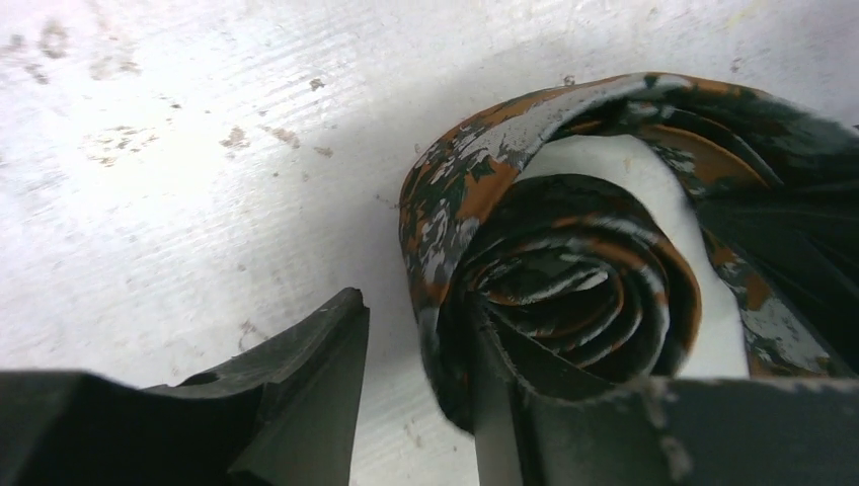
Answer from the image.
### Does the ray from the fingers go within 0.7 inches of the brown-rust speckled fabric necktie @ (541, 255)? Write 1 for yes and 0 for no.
0

